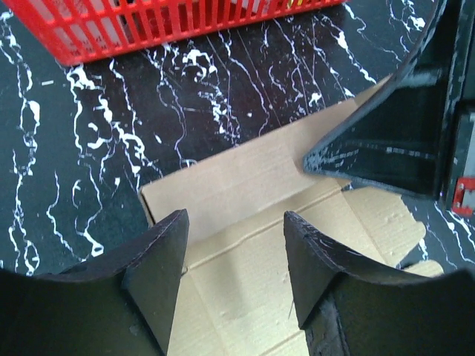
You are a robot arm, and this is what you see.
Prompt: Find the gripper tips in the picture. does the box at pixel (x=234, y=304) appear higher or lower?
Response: lower

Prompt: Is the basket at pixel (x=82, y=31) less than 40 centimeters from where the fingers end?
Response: yes

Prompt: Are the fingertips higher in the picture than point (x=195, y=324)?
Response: yes

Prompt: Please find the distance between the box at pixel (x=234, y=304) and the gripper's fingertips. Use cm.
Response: 13.5

